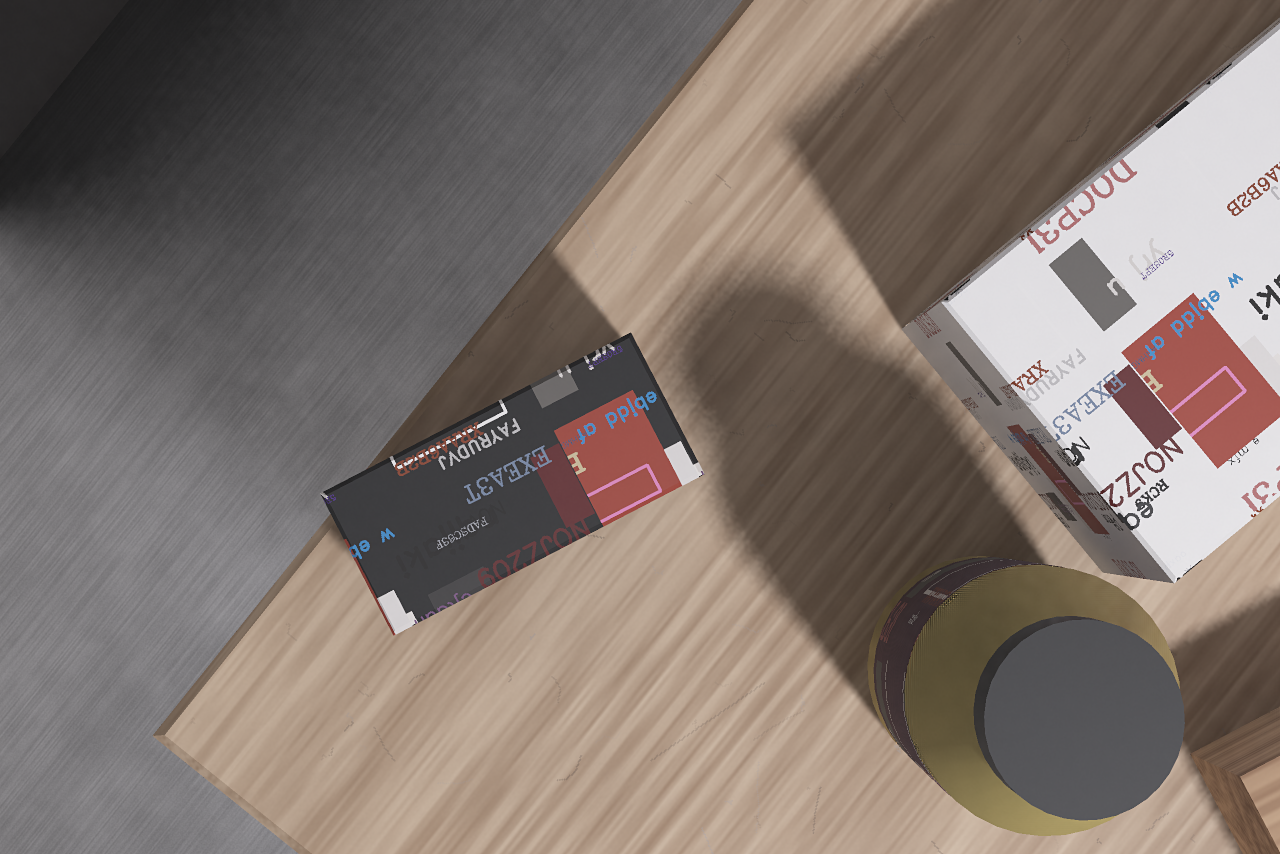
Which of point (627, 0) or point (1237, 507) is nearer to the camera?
point (1237, 507)

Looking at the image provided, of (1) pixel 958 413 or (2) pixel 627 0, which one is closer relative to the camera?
(1) pixel 958 413

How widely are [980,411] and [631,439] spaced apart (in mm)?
80

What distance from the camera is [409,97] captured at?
4.366 feet

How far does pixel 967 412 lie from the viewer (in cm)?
52.4

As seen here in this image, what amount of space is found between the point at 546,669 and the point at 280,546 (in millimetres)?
818

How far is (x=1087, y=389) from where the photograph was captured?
0.451 meters

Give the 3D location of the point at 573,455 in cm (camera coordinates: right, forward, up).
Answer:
(-1.2, 46.5, -0.5)

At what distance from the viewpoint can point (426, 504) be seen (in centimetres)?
46.5

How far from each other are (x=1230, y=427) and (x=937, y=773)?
0.257ft

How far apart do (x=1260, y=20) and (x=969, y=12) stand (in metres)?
0.057

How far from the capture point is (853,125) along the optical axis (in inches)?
20.68

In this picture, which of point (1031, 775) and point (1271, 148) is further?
point (1271, 148)

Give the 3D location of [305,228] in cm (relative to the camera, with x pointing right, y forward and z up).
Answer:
(-16.7, 132.9, 9.9)

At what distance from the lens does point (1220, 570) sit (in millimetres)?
523

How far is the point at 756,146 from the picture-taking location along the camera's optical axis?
0.525 m

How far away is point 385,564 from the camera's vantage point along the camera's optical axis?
1.524 ft
